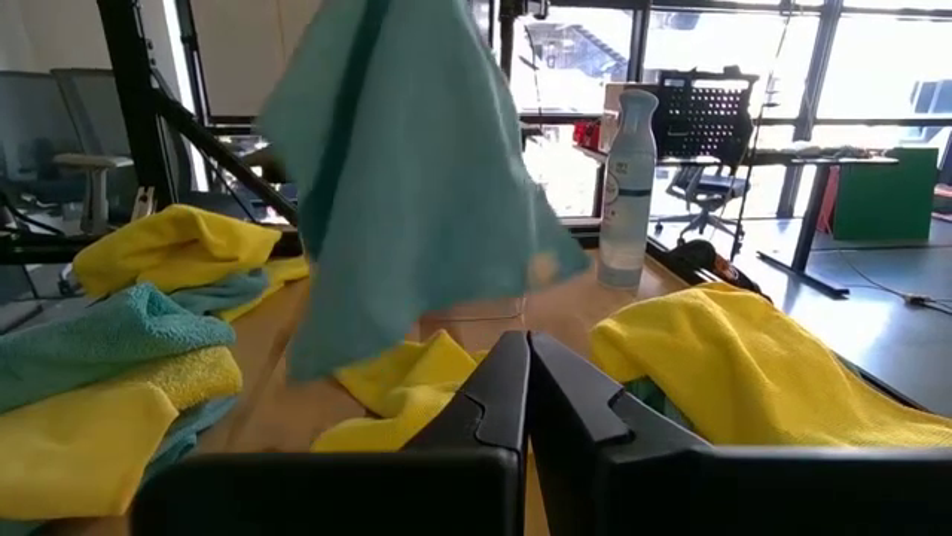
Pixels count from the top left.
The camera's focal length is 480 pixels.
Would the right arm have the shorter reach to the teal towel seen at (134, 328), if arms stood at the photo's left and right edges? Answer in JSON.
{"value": "no"}
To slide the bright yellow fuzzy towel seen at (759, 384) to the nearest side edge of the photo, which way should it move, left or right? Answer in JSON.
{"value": "right"}
